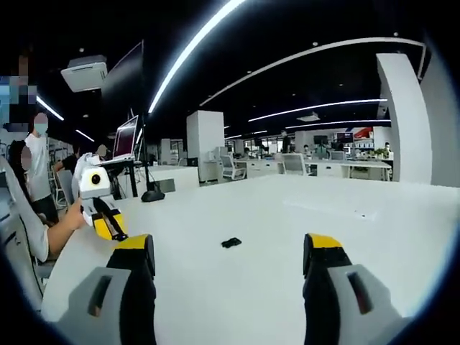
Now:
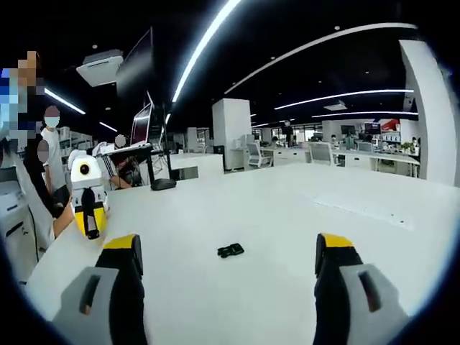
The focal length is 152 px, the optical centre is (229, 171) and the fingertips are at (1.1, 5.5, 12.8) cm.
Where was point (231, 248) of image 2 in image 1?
[231, 241]
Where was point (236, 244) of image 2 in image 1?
[234, 238]
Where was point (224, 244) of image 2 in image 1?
[225, 239]
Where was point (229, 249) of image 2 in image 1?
[230, 242]
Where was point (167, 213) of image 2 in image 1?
[160, 222]
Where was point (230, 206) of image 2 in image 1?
[220, 214]
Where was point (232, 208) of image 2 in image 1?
[222, 214]
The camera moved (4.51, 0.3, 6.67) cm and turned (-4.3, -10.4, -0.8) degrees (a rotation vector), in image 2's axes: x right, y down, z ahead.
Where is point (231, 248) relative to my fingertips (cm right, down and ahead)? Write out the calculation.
Same point in image 1: (231, 241)
Lens distortion: small
Corrected for the turn = (231, 241) rotated by (4.3, 10.4, 0.8) degrees = (258, 229)
Shift in x = 258 - 231 = 27 px
Pixels from centre = 258 - 229 = 29 px
Depth = (focal length · move right - pixels from centre · move ahead) / shift = (152 · 4.51 - 29 · 6.67) / 27 = (685.52 - 193.43) / 27 = 492.09 / 27 = 18.2 cm
Right of the camera ≈ 0.3 cm
Down from the camera ≈ 10.1 cm
Offset = (right, down, depth) - fingertips = (0.3, 10.1, 18.2) - (1.1, 5.5, 12.8) = (-0.8, 4.6, 5.4) cm
Would closing now pinch that exact spot? no
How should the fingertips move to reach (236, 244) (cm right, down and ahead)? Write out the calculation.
Same point in image 1: (234, 238)
Lens distortion: small
Corrected for the turn = (234, 238) rotated by (4.3, 10.4, 0.8) degrees = (261, 226)
Shift in x = 261 - 236 = 25 px
Pixels from centre = 261 - 229 = 32 px
Depth = (focal length · move right - pixels from centre · move ahead) / shift = (152 · 4.51 - 32 · 6.67) / 25 = (685.52 - 213.44) / 25 = 472.08 / 25 = 18.9 cm
Right of the camera ≈ 0.9 cm
Down from the camera ≈ 9.9 cm
Offset = (right, down, depth) - fingertips = (0.9, 9.9, 18.9) - (1.1, 5.5, 12.8) = (-0.2, 4.4, 6.1) cm
Would closing now pinch that exact spot? no
